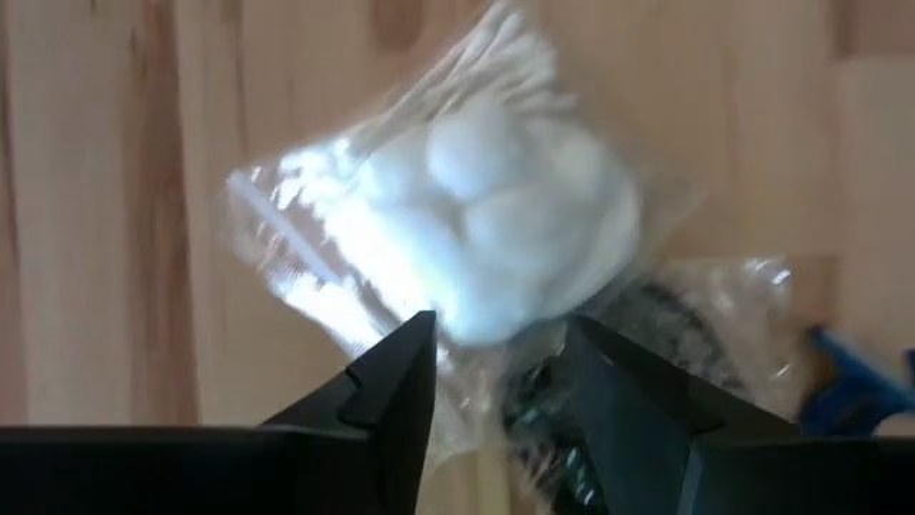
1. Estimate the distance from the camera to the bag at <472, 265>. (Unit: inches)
5.0 in
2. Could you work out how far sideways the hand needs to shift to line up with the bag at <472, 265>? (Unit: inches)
left: 0.3 in
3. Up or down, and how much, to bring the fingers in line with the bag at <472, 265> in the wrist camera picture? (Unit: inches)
up: 0.4 in
